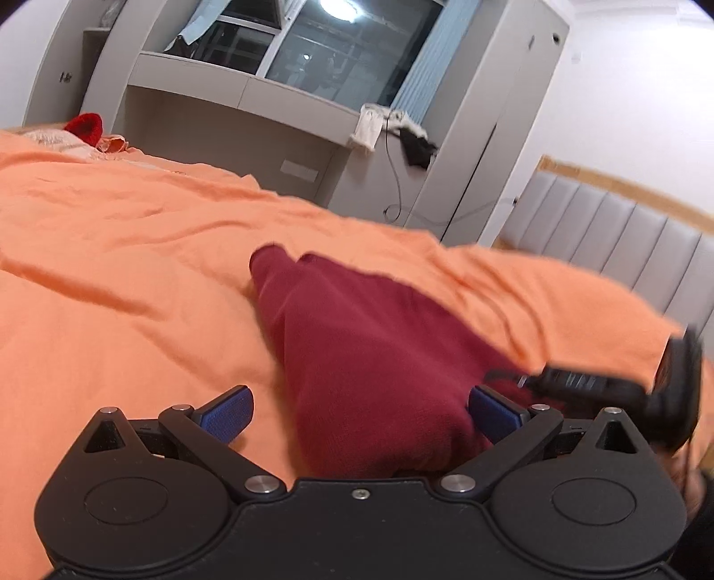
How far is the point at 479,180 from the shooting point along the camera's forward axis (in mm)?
2070

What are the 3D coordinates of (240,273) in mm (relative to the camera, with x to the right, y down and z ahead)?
(-130, -38, 329)

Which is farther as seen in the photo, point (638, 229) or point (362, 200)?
point (362, 200)

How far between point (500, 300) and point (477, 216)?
1818 millimetres

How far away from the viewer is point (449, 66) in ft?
6.554

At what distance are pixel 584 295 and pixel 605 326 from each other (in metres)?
0.093

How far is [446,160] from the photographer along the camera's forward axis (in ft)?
6.380

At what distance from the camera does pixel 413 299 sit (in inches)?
14.38

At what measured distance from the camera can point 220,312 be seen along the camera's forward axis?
0.814 ft

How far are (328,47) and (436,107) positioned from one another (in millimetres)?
1056

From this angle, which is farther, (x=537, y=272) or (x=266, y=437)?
(x=537, y=272)

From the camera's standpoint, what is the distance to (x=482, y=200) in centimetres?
213.9

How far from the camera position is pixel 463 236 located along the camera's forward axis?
2233 mm

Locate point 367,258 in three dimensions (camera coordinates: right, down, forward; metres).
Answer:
(0.002, -0.087, 0.558)

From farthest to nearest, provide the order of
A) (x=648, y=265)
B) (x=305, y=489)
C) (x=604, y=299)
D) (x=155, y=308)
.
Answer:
(x=648, y=265), (x=604, y=299), (x=155, y=308), (x=305, y=489)

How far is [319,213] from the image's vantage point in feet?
2.175

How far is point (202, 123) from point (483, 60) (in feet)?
6.422
